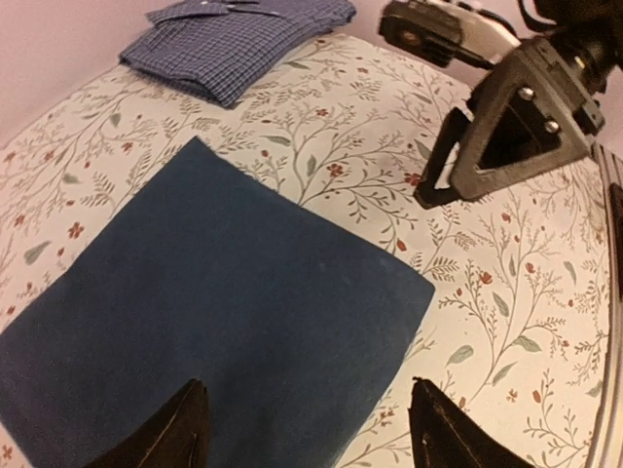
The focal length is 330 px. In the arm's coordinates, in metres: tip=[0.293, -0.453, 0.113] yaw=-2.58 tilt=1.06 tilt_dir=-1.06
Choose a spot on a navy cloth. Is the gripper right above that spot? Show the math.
Navy cloth: at (217, 283)
Where the gripper would land: (294, 413)
Gap right in the picture: about -0.052 m
Gap up in the picture: about 0.079 m
Picture right, in the arm's axes = (cos(yaw), sin(yaw)) = (cos(-2.58), sin(-2.58)) = (-0.846, -0.533)
Picture up, in the arm's axes = (-sin(yaw), cos(yaw)) = (0.533, -0.846)
Move = gap right * picture right + gap up * picture up = -0.052 * (-0.846, -0.533) + 0.079 * (0.533, -0.846) = (0.086, -0.039) m
Target = tip + move = (0.293, -0.453) + (0.086, -0.039) = (0.379, -0.492) m
Distance to move = sqrt(0.086^2 + (-0.039)^2) = 0.094 m
Lined up (within 0.02 m)? 0.094 >= 0.02, so no
